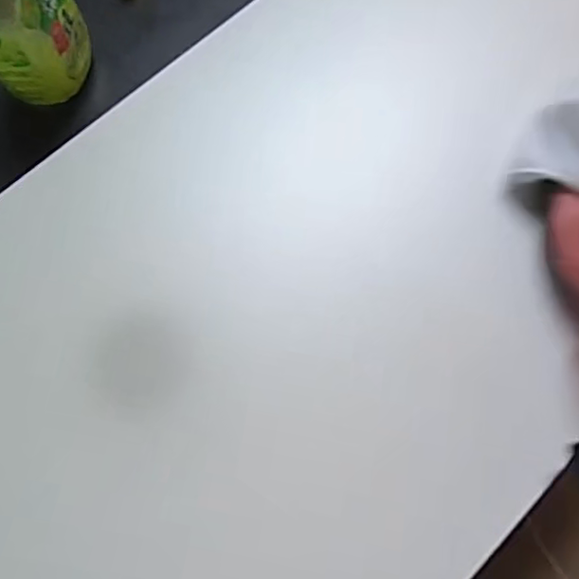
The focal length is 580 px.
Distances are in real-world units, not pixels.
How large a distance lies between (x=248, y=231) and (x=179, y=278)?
9.1 centimetres

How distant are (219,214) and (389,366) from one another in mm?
257

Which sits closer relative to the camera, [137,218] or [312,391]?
[137,218]

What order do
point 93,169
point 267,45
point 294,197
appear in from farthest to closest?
point 294,197 > point 267,45 > point 93,169

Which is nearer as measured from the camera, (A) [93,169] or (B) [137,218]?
(A) [93,169]

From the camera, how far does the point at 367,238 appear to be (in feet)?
2.228

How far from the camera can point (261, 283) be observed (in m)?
0.657

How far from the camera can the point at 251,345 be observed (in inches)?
26.12

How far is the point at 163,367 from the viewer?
0.641 m

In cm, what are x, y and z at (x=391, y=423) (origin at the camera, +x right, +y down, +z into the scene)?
(11.1, 14.5, 67.7)

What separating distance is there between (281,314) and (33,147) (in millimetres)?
320

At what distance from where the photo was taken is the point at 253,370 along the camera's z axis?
26.18 inches

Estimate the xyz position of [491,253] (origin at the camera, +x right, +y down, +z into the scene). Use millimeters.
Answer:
(224, -42, 677)

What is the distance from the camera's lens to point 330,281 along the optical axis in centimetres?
67.6

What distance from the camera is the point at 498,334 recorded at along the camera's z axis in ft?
2.183

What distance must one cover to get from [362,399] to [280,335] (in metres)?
0.115

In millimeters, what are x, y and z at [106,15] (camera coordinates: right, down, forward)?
(-179, -269, 536)

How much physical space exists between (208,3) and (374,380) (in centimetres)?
44.6

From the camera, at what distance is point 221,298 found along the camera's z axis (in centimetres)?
64.5

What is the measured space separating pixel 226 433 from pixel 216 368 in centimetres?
7.1

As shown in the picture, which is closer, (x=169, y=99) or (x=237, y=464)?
(x=169, y=99)

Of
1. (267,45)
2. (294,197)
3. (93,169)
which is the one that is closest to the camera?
(93,169)

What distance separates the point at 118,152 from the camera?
510mm
